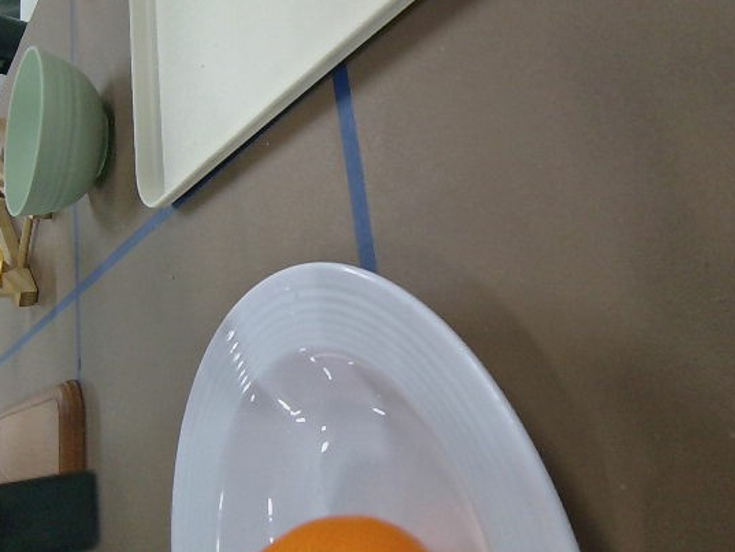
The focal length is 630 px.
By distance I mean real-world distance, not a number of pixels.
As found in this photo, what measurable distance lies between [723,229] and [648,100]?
40 mm

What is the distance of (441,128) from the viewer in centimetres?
22.2

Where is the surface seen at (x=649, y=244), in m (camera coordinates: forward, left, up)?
(0.161, -0.073, 0.008)

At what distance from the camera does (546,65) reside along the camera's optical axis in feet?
0.615

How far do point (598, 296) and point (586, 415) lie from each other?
0.033m

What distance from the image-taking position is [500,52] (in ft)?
0.661

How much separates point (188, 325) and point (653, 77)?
0.297 m

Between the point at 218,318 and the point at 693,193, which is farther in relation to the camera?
the point at 218,318

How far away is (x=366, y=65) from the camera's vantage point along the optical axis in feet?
0.841

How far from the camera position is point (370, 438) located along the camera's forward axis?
0.225 meters

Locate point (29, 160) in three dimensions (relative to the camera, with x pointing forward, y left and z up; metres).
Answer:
(0.557, 0.294, 0.100)

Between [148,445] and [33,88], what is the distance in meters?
0.322

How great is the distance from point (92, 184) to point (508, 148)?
0.419m

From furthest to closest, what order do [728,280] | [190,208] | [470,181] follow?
[190,208], [470,181], [728,280]

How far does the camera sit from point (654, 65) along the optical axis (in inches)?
6.34

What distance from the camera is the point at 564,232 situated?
18.1 cm

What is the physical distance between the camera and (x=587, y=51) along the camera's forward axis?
0.580ft

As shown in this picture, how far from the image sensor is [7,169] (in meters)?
0.552

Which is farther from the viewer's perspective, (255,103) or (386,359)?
(255,103)

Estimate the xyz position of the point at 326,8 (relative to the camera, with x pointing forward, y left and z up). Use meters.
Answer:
(0.275, 0.018, 0.118)

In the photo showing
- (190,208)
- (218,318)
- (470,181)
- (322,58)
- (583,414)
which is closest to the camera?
(583,414)

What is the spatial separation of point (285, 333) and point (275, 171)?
0.337ft

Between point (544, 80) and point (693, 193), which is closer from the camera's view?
point (693, 193)
